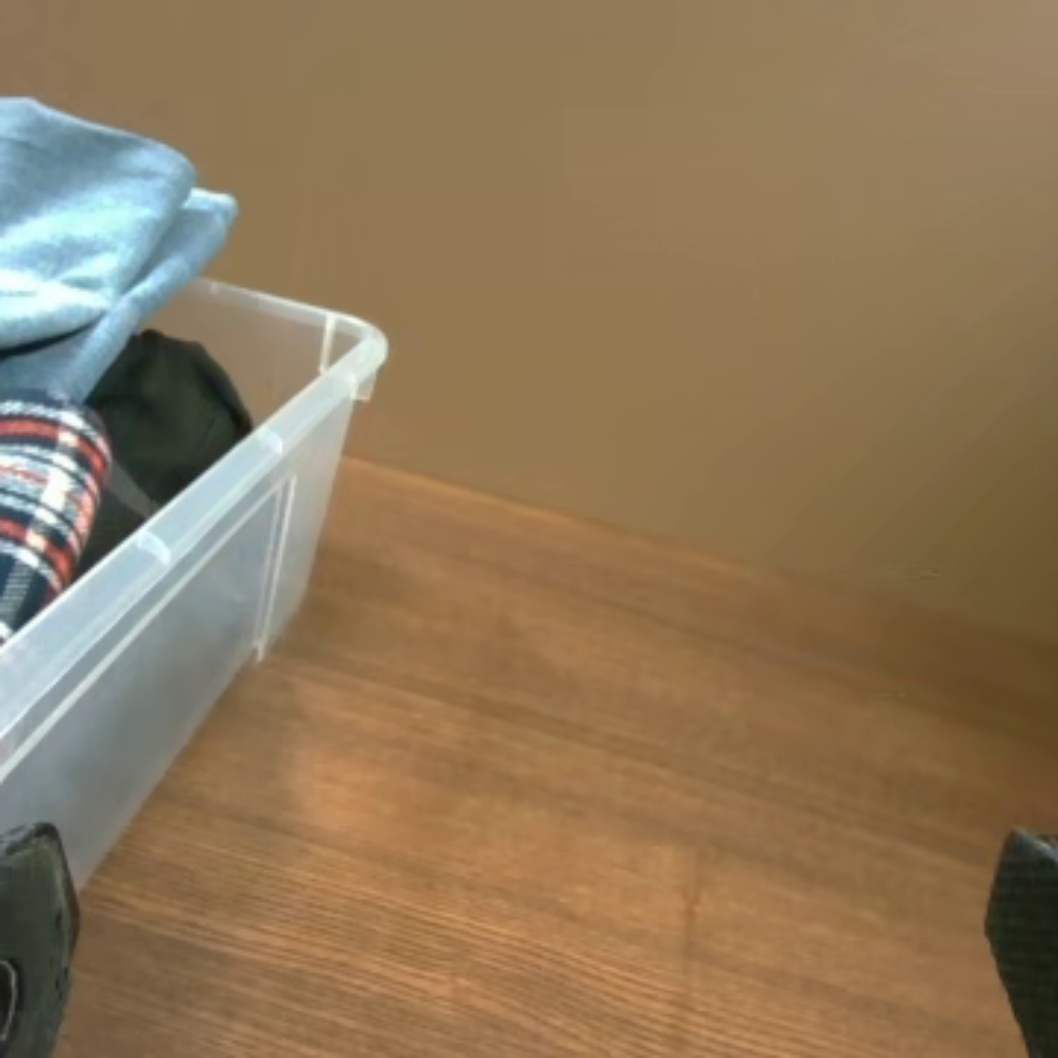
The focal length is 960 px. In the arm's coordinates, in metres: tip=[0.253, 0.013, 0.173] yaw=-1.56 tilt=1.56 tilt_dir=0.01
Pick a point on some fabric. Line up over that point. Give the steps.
Fabric: at (168, 407)
Spot straight below the gripper: below the picture
Offset right in the picture ≈ -0.146 m
Offset up in the picture ≈ 0.306 m
Picture right, in the arm's axes = (cos(yaw), sin(yaw)) = (cos(-1.56), sin(-1.56)) = (0.011, -1.000)
Picture up, in the arm's axes = (-sin(yaw), cos(yaw)) = (1.000, 0.011)
Move = offset right * picture right + offset up * picture up = -0.146 * (0.011, -1.000) + 0.306 * (1.000, 0.011) = (0.304, 0.149) m
New position = tip + move = (0.253, 0.013) + (0.304, 0.149) = (0.557, 0.162) m
Distance to move = sqrt(0.304^2 + 0.149^2) = 0.339 m
Lined up before moving (within 0.02 m)? 0.339 >= 0.02, so no
